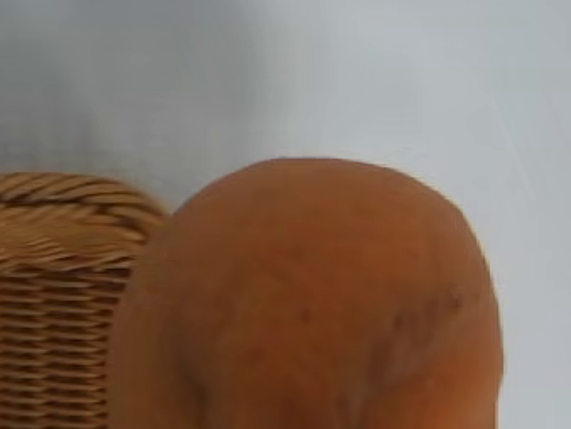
Is point x=274, y=149 more than 200 mm from where the picture was taken? Yes.
Depth reading at point x=288, y=129 in mm? 332 mm.
How far is point x=17, y=19 located from point x=396, y=151 in mm? 163 mm.
How much distance separates the camera from point x=17, y=19 in mm? 356 mm.
How much distance separates the camera from point x=396, y=151 in mm? 322 mm.
